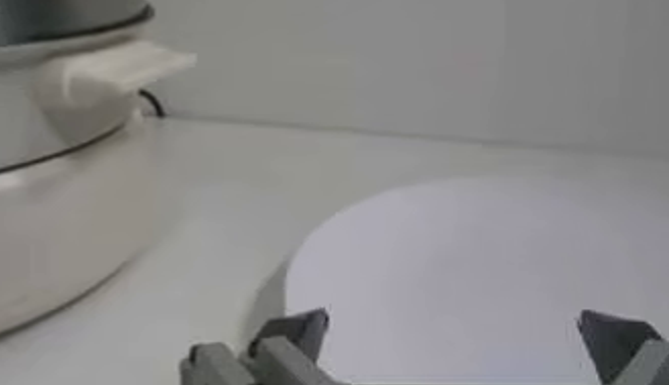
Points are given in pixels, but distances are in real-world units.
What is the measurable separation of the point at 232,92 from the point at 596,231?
413mm

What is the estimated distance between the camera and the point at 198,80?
2.360ft

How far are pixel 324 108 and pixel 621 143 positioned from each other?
1.025ft

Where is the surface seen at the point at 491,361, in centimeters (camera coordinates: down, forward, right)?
(8.7, 34.0, 8.1)

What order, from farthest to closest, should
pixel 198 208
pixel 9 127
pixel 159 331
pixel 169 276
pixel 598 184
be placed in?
pixel 598 184 → pixel 198 208 → pixel 169 276 → pixel 159 331 → pixel 9 127

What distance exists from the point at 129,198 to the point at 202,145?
9.74 inches

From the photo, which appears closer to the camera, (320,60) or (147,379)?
(147,379)

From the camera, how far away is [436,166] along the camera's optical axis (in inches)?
24.36

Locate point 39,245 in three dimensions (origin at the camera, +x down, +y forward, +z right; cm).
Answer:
(2.6, 35.8, -14.6)

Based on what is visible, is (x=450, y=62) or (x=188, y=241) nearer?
(x=188, y=241)

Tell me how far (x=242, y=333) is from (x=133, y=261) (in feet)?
0.368

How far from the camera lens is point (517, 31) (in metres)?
0.633

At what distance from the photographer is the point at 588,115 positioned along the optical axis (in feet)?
2.136

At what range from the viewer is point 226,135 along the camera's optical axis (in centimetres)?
69.2

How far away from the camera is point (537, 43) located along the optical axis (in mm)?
634

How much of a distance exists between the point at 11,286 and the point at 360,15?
421 millimetres

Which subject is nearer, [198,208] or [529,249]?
[529,249]

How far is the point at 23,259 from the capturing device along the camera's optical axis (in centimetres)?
35.3

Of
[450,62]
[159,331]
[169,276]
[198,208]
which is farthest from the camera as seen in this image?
[450,62]

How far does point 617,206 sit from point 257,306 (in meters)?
0.272

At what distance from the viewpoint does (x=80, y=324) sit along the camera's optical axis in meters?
0.382

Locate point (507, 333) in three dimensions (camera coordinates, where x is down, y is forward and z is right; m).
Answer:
(0.078, 0.364, 0.096)

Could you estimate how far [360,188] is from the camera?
567 mm
